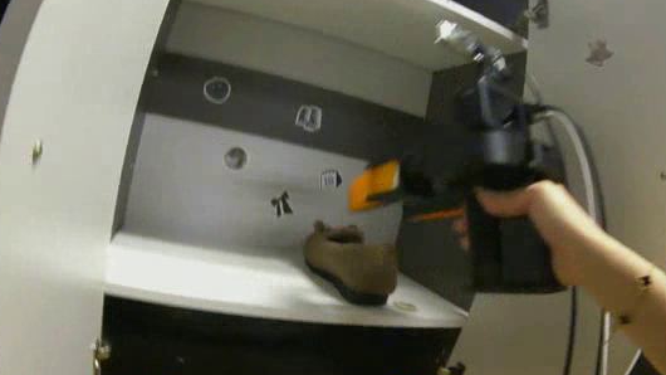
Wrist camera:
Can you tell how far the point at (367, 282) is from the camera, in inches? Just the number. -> 19.4
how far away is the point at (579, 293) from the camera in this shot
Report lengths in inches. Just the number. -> 13.9
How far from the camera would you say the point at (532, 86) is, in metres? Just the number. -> 0.481
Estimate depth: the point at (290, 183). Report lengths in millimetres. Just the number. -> 687
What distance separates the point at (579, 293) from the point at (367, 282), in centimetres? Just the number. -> 26.0
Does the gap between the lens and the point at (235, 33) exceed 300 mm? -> Yes
